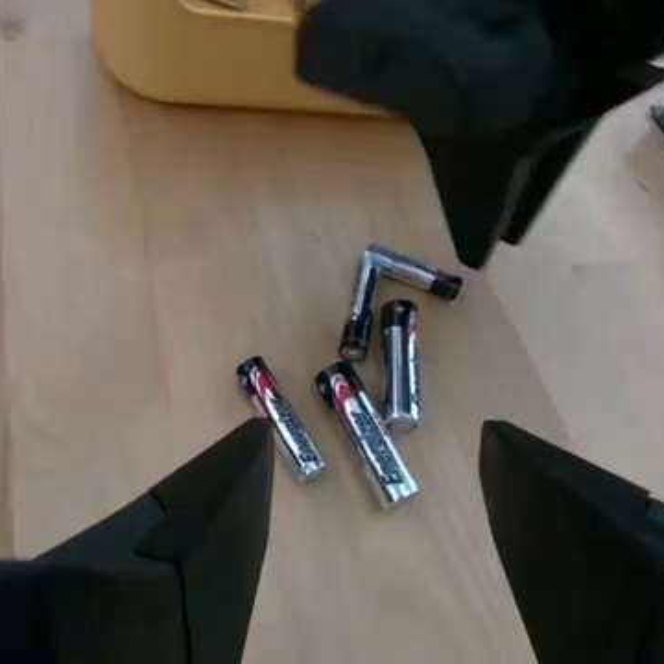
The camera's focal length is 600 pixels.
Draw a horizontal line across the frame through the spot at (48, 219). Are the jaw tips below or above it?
below
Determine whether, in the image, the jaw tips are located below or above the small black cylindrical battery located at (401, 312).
below
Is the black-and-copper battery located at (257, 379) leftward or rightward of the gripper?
left
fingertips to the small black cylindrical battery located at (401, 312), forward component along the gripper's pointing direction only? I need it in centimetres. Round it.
11 centimeters
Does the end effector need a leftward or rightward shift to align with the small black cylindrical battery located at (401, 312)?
right
